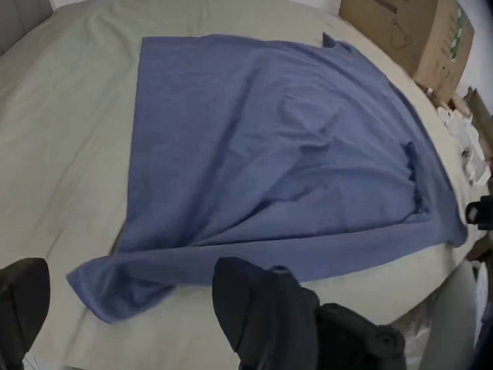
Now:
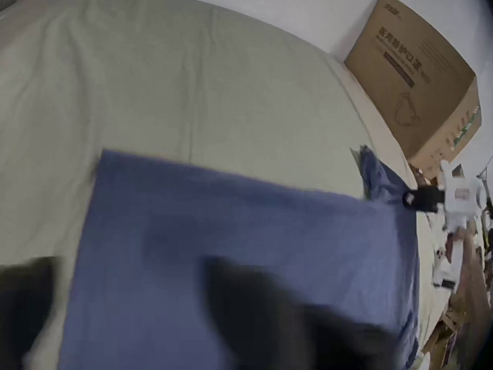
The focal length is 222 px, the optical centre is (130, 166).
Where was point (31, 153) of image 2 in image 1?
[98, 68]
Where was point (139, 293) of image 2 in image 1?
[179, 108]
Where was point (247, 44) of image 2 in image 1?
[237, 8]
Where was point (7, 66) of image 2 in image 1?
[66, 42]
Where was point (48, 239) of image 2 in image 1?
[116, 95]
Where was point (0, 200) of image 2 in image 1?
[82, 88]
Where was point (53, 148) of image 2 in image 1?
[112, 64]
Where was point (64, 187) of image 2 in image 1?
[123, 75]
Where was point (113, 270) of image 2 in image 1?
[160, 100]
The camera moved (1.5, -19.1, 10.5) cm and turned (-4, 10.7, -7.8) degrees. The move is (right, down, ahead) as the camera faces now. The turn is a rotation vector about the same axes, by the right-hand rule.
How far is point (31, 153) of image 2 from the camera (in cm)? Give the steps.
Same point in image 1: (98, 68)
Lens distortion: too large to triangulate
Estimated depth ≈ 22.9 cm
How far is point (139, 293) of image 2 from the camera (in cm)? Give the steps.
Same point in image 1: (179, 108)
Lens distortion: too large to triangulate
Estimated depth ≈ 16.4 cm
